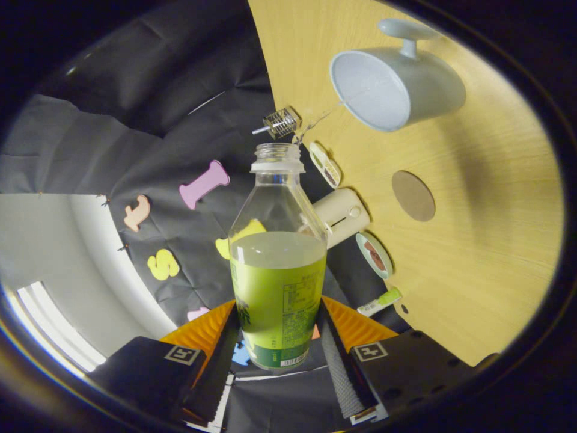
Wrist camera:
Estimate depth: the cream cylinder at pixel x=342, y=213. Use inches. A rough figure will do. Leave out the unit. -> 20
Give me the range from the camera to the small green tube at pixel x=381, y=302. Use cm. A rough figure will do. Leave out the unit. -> 55
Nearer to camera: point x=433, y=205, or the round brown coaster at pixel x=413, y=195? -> point x=433, y=205
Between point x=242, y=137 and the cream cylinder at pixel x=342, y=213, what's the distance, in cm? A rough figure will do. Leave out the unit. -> 63
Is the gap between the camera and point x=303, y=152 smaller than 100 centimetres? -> yes
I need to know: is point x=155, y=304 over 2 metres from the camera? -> no
